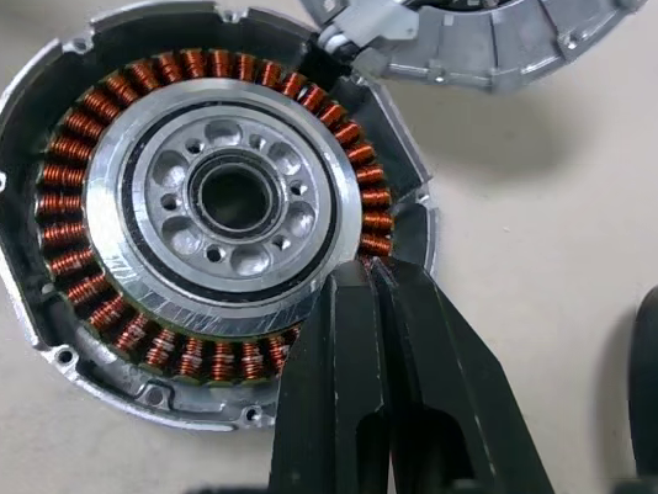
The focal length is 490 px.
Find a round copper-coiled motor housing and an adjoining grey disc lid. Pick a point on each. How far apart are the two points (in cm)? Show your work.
Round copper-coiled motor housing: pixel (187, 164), depth ≈ 10.4 cm
Adjoining grey disc lid: pixel (497, 49), depth ≈ 11.8 cm
Offset in the image plane ≈ 7.8 cm
Depth offset = 11.8 − 10.4 = 1.4 cm
Straight-line distance = √(offset in the image plane² + depth offset²) = √(7.8² + 1.4²) = 7.9 cm
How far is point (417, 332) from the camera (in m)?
0.070
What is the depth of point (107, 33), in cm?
10.5
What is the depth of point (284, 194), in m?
0.108
